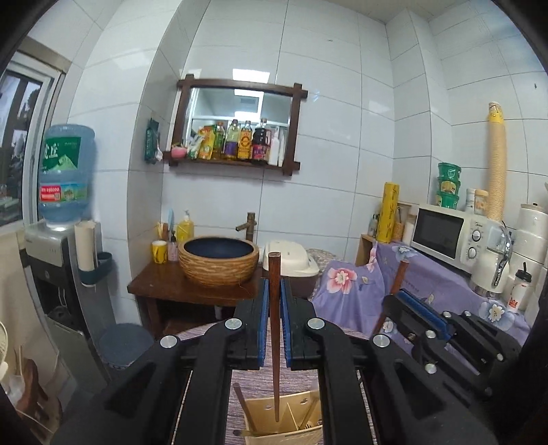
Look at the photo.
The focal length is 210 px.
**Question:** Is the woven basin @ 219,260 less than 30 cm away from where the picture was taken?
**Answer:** No.

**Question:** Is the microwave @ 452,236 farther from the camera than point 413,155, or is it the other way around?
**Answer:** Looks like point 413,155.

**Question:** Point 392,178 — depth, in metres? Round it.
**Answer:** Estimated at 1.29 m.

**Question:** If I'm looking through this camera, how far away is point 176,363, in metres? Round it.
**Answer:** Approximately 0.06 m.

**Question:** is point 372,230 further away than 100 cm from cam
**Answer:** Yes.

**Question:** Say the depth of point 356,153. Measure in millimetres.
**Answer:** Somewhere near 1227 mm.

